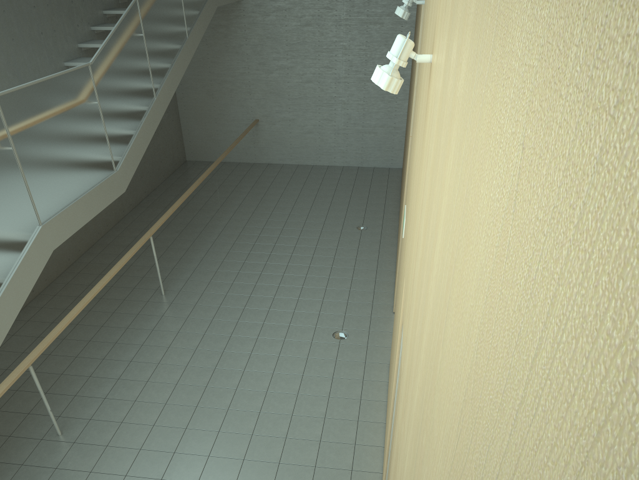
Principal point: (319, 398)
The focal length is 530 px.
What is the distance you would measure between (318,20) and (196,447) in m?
8.86

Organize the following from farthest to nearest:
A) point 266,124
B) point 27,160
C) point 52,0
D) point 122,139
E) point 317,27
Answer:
point 266,124 → point 317,27 → point 52,0 → point 122,139 → point 27,160

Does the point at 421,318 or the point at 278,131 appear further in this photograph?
the point at 278,131

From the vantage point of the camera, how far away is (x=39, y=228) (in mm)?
4627

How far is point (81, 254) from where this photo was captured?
26.2ft

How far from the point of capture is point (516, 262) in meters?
0.38

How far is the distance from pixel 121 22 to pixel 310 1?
532 centimetres

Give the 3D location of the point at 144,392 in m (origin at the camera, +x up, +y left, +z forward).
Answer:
(0.07, 1.81, 5.47)

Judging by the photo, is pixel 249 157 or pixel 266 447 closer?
pixel 266 447

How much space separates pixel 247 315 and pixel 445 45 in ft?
17.9

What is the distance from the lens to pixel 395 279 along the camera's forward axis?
7.22m

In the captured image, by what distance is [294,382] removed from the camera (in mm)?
5581

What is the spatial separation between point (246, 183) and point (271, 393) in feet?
21.6

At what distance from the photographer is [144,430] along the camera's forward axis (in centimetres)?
504

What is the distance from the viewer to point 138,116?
20.4 ft

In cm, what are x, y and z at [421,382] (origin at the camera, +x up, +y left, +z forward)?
(4, -22, 116)

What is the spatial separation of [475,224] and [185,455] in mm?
4469

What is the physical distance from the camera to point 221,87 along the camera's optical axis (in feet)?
34.8

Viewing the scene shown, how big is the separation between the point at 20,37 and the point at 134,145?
2.01 meters

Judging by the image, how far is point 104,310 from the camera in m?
6.73

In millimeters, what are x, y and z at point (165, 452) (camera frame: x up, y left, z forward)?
(-488, 1395, 4809)

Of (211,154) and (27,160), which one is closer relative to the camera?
(27,160)

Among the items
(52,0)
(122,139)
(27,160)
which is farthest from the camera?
(52,0)
